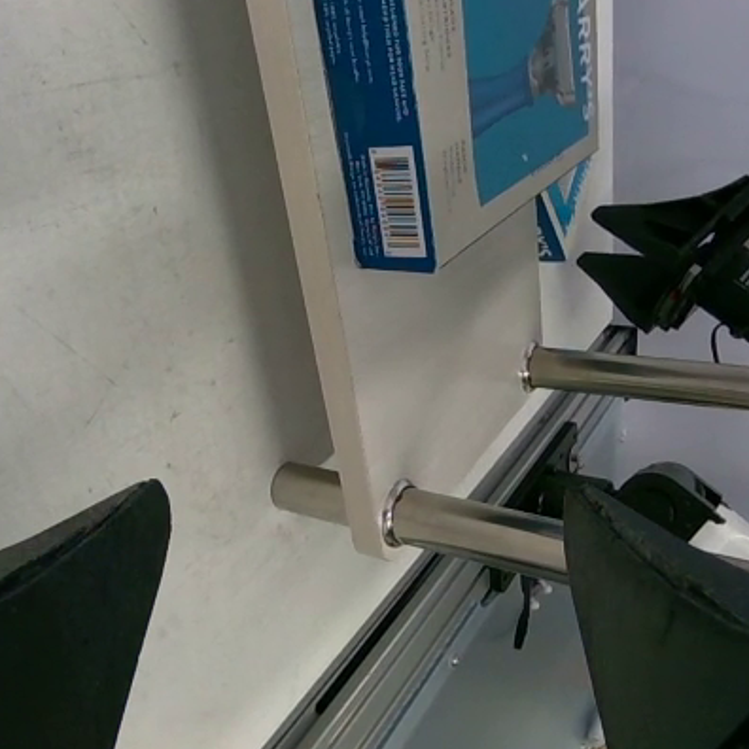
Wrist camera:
**Question:** Gripper pointing at the box @ (458, 52) with under 2in of offset from its axis? Reply YES or NO.
**Answer:** YES

**Question:** What's the camera depth reading for the box @ (458, 52)?
**Answer:** The distance between the camera and the box @ (458, 52) comes out to 10.1in.

